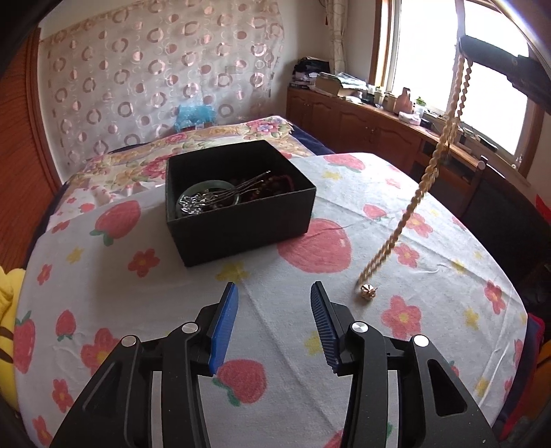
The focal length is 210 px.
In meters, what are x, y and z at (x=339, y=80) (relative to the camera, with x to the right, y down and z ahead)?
(0.497, -1.196, 1.269)

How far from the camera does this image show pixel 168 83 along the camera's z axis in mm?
1331

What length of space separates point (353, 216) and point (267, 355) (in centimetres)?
18.7

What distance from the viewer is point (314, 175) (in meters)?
0.313

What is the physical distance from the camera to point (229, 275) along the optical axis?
0.180 m

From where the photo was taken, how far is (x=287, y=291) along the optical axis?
173 mm

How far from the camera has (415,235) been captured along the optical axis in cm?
23.1

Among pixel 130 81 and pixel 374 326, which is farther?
pixel 130 81

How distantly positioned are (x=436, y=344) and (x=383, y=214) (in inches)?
7.00

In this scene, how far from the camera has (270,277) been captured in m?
0.181

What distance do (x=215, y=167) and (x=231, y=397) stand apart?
24.2cm

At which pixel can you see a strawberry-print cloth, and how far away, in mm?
(137, 286), 162 mm

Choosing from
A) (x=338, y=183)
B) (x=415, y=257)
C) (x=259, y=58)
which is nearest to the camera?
(x=415, y=257)

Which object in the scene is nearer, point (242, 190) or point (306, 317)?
point (306, 317)

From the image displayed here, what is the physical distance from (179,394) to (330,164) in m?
0.366

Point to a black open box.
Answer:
[240,203]

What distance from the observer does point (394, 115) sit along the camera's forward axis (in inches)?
45.91

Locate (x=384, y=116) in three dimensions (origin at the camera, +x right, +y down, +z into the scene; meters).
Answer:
(0.718, -0.776, 1.100)

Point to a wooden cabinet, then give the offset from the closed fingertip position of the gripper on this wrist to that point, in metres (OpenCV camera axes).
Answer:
(362, 120), offset (0.627, -0.854, 1.149)

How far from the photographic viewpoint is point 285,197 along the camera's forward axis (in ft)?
0.566
